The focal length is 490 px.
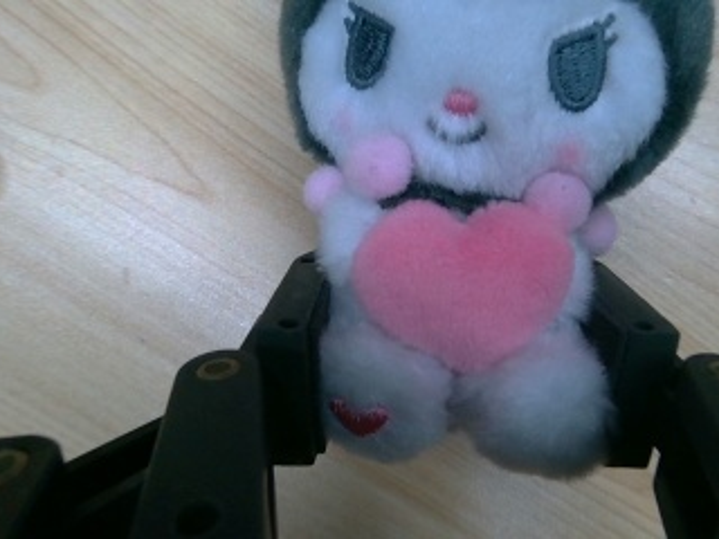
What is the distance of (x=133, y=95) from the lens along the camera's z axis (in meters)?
0.126

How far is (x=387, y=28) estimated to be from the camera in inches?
2.76

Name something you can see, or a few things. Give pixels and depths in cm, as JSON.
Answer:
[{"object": "plush toy", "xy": [468, 225], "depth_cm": 7.4}]

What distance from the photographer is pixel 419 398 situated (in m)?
0.076

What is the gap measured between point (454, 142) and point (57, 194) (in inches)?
4.19

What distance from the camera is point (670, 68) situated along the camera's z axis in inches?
2.63

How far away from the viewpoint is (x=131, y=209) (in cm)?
12.9

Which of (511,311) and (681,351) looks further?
(681,351)

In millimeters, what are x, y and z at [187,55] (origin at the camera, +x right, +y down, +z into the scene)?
(-42, -53, 124)

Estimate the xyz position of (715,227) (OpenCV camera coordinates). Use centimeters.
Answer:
(9.3, -1.1, 11.9)

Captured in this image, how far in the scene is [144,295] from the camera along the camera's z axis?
0.428ft

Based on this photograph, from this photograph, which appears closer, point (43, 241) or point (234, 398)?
point (234, 398)

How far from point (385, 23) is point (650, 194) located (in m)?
0.088

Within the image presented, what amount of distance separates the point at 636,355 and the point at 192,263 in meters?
0.104

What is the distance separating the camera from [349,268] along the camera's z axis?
0.083 m

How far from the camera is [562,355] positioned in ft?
0.241

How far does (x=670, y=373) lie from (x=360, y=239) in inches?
2.08
